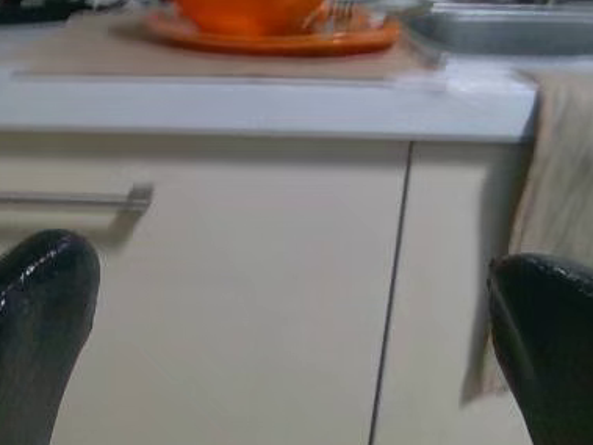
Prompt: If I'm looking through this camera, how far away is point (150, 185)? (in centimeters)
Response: Looks like 45.8 cm.

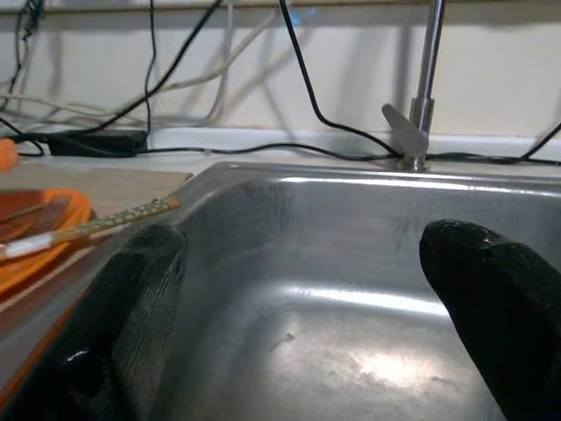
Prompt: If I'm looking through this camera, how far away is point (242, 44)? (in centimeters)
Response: Looks like 48.6 cm.

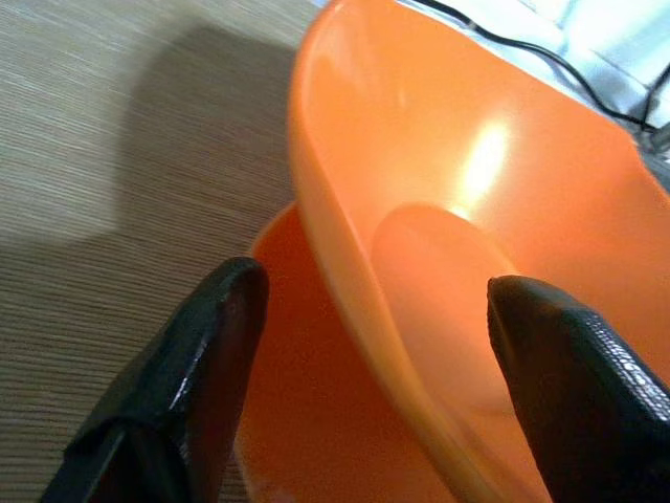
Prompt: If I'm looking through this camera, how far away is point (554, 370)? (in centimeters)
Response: Looks like 7.4 cm.

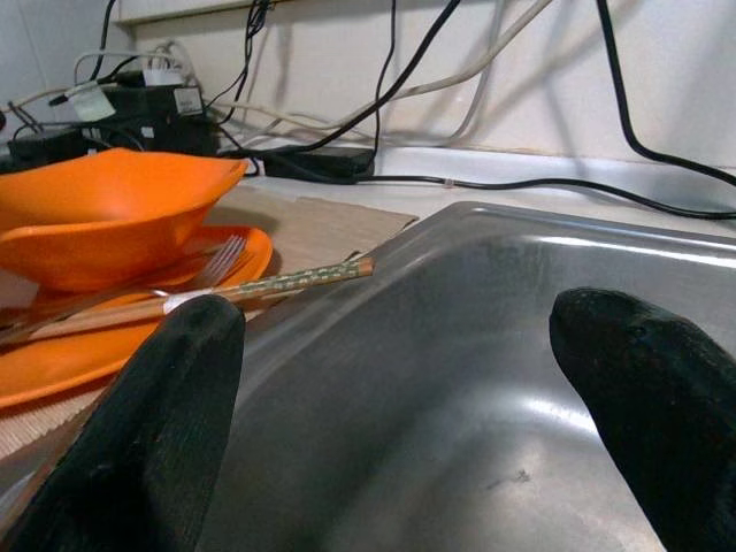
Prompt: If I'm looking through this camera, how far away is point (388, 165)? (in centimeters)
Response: Looks like 53.7 cm.

